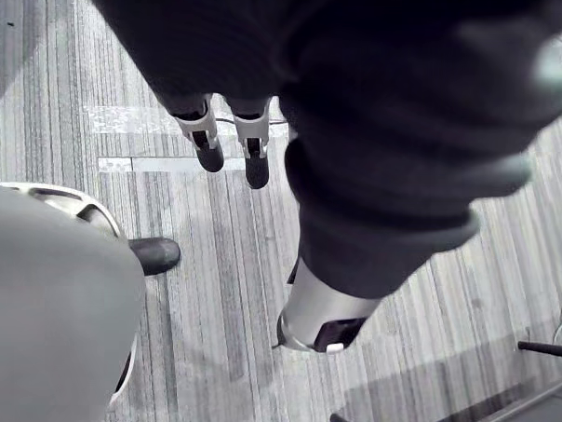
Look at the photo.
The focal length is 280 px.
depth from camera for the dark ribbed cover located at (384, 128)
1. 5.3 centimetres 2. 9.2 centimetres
1
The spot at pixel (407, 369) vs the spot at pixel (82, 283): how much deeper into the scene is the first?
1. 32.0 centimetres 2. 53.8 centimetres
2
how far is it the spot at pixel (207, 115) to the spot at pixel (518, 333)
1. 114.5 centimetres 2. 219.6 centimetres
1
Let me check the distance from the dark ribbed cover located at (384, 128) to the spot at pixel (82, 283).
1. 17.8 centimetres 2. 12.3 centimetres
1
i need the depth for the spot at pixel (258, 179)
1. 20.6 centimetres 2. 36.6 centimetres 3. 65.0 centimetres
1
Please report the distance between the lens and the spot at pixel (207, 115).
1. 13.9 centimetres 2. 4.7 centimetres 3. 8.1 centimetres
1
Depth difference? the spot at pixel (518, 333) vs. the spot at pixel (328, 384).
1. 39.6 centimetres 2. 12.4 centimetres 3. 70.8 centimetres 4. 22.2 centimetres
4
